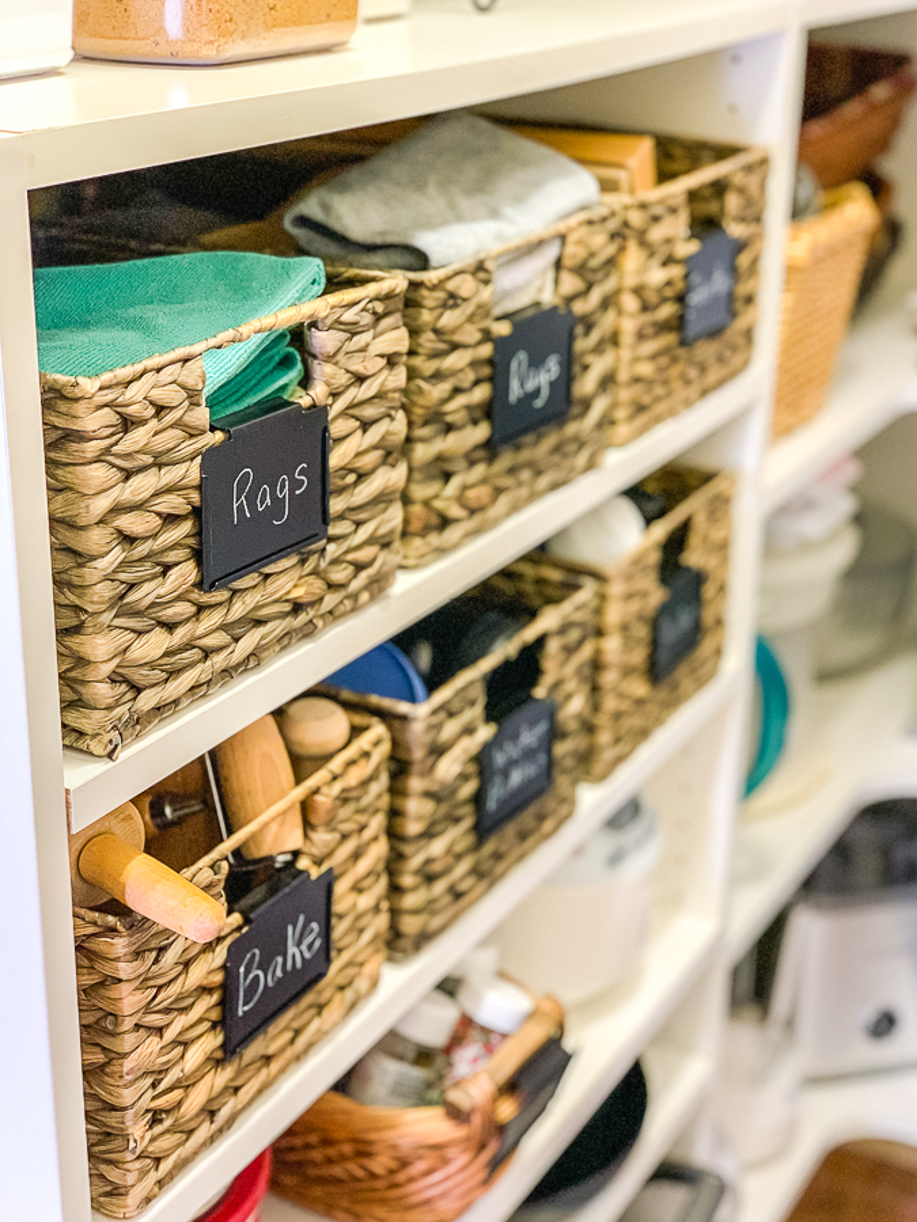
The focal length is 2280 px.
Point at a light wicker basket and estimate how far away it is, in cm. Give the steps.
Location: (184, 990)
Edge pixels: (90, 1186), (387, 733)
Apparent size = √((387 - 90)² + (1186 - 733)²) = 542 px
True size ≈ 35.1 cm
Distance from the camera = focal length × true size / apparent size = 2280 × 35.1 / 542 = 147.7 cm
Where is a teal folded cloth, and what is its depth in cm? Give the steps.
Location: (174, 317)
Edge pixels: (36, 317), (313, 298)
Apparent size = √((313 - 36)² + (317 - 298)²) = 278 px
True size ≈ 17.6 cm
Distance from the camera = focal length × true size / apparent size = 2280 × 17.6 / 278 = 144.3 cm
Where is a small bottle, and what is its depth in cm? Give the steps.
Location: (408, 1058)
Edge pixels: (371, 1104), (454, 1002)
Apparent size = √((454 - 371)² + (1104 - 1002)²) = 132 px
True size ≈ 11.0 cm
Distance from the camera = focal length × true size / apparent size = 2280 × 11.0 / 132 = 190.0 cm
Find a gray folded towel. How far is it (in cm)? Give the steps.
Location: (439, 198)
Edge pixels: (287, 228), (588, 171)
Apparent size = √((588 - 287)² + (228 - 171)²) = 306 px
True size ≈ 22.8 cm
Distance from the camera = focal length × true size / apparent size = 2280 × 22.8 / 306 = 169.9 cm
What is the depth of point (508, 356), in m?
1.68
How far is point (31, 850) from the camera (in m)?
1.31
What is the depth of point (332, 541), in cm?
151.8
